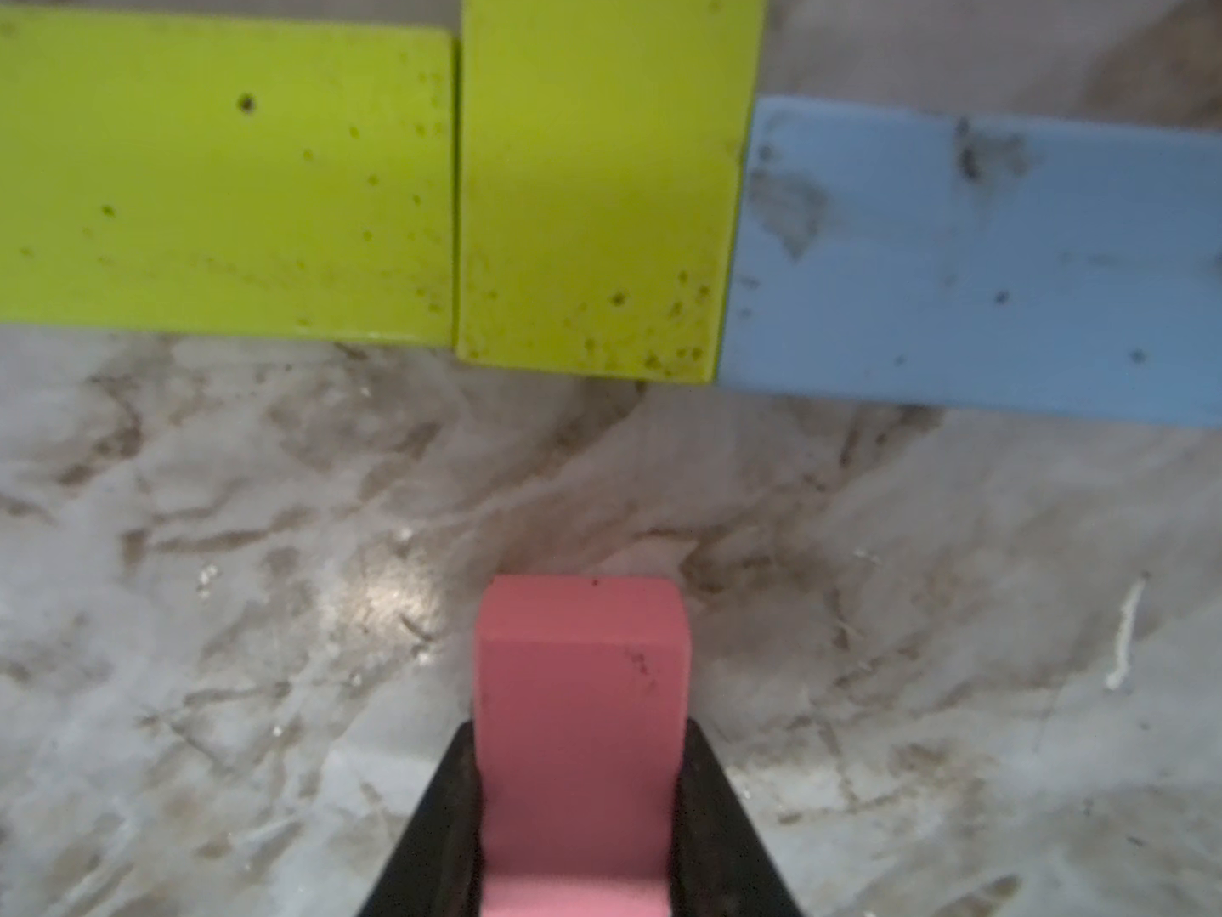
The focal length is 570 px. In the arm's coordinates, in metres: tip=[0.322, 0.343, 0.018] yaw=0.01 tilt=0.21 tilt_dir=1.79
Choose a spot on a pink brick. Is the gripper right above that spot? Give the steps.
Pink brick: at (580, 698)
Spot straight below the gripper: (583, 753)
Offset right in the picture ~ 0.000 m
Offset up in the picture ~ 0.022 m
Picture right, in the arm's axes = (cos(yaw), sin(yaw)) = (cos(0.01), sin(0.01)) = (1.000, 0.010)
Picture up, in the arm's axes = (-sin(yaw), cos(yaw)) = (-0.010, 1.000)
Move = offset right * picture right + offset up * picture up = 0.000 * (1.000, 0.010) + 0.022 * (-0.010, 1.000) = (0.000, 0.022) m
Target = tip + move = (0.322, 0.343) + (0.000, 0.022) = (0.322, 0.365) m
Distance to move = sqrt(0.000**2 + 0.022**2) = 0.022 m
Lined up (within 0.02 m)? 0.022 >= 0.02, so no
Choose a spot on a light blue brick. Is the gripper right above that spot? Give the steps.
Light blue brick: at (1011, 265)
Spot straight below the gripper: (583, 753)
Offset right in the picture ~ 0.046 m
Offset up in the picture ~ 0.074 m
Picture right, in the arm's axes = (cos(yaw), sin(yaw)) = (cos(0.01), sin(0.01)) = (1.000, 0.010)
Picture up, in the arm's axes = (-sin(yaw), cos(yaw)) = (-0.010, 1.000)
Move = offset right * picture right + offset up * picture up = 0.046 * (1.000, 0.010) + 0.074 * (-0.010, 1.000) = (0.045, 0.074) m
Target = tip + move = (0.322, 0.343) + (0.045, 0.074) = (0.367, 0.417) m
Distance to move = sqrt(0.045**2 + 0.074**2) = 0.087 m
Lined up (within 0.02 m)? 0.087 >= 0.02, so no
